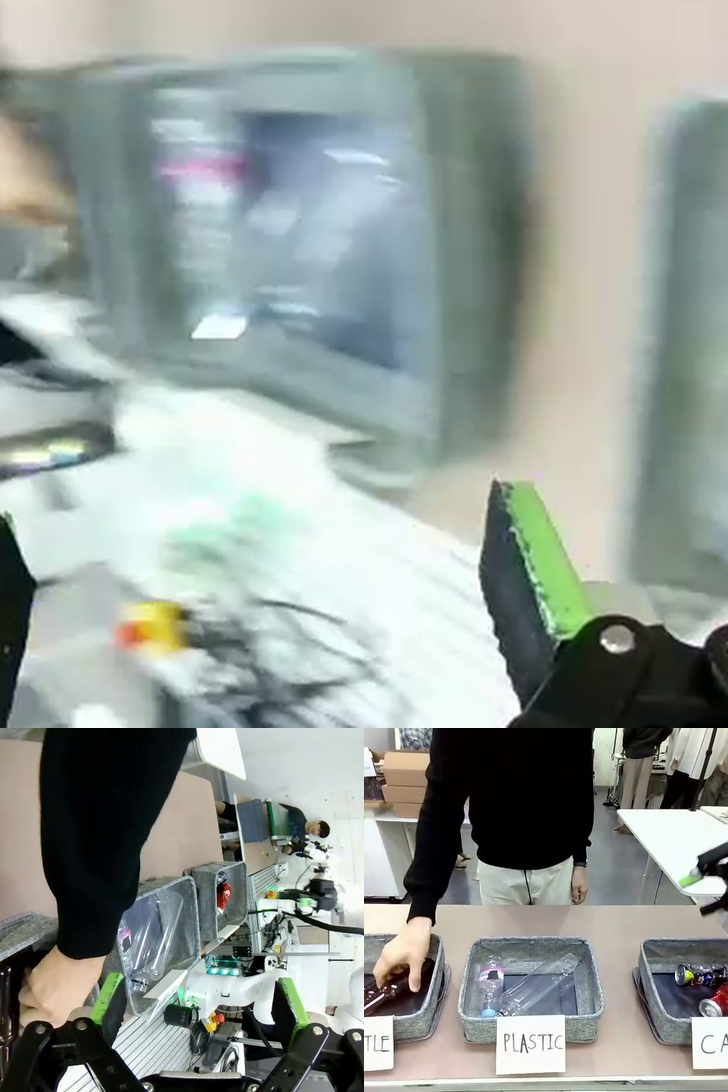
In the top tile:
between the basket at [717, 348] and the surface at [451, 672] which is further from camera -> the surface at [451, 672]
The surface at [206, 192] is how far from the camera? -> 61.1 cm
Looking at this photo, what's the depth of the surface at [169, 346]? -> 62.1 cm
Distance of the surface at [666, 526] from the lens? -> 37.9 cm
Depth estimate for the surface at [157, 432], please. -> 99.6 cm
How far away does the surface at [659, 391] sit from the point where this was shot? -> 33.8 cm
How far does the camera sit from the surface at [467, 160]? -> 39.9 cm
